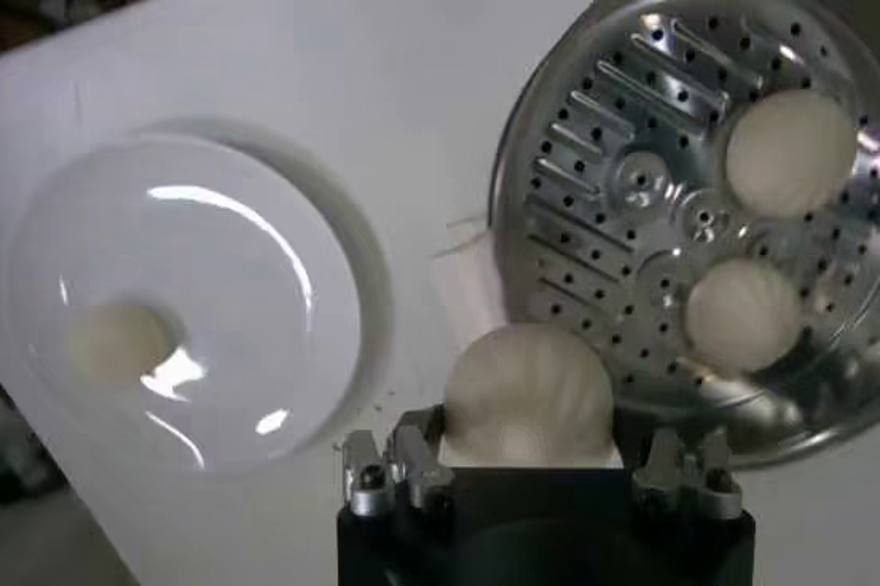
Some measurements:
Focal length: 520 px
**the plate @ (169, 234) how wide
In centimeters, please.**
32.4 cm

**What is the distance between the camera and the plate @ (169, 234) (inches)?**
18.8 in

